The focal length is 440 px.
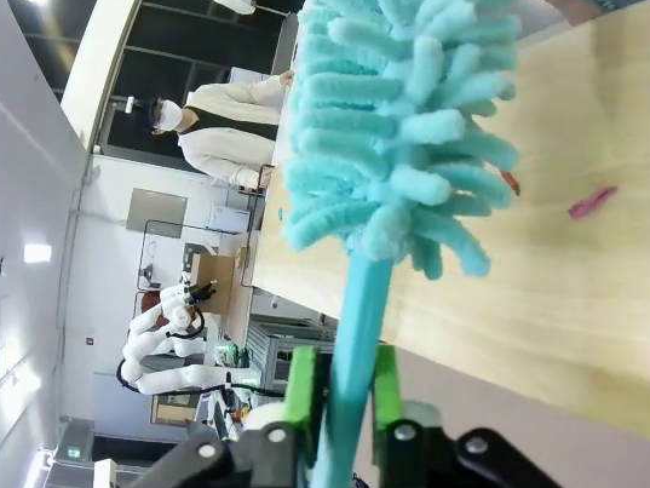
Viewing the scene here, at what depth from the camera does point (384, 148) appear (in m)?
0.110

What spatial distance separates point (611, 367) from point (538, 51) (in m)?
0.177

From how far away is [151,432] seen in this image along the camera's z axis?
571.6cm

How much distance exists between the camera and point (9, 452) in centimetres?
303.0

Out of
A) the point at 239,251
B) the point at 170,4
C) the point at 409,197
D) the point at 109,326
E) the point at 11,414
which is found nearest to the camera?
the point at 409,197

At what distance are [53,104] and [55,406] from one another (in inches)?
162.30

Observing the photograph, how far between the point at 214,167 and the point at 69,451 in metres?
4.945

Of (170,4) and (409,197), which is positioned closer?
(409,197)

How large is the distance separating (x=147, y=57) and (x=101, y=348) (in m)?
4.258

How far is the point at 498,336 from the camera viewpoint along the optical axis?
0.724 ft

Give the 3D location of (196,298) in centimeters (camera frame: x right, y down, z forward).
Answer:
(-71.0, 29.8, 233.5)

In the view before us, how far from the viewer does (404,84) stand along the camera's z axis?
11.2 centimetres

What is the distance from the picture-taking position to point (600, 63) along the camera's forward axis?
0.574ft

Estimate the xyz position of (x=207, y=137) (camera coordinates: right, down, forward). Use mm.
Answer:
(-590, -535, 2102)

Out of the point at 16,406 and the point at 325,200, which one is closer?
the point at 325,200

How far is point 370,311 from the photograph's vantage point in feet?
0.395

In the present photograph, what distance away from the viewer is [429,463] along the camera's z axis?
91 millimetres

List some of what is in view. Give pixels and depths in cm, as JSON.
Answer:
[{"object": "duster", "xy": [403, 103], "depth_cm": 11.2}, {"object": "top board", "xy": [627, 236], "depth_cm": 15.7}]
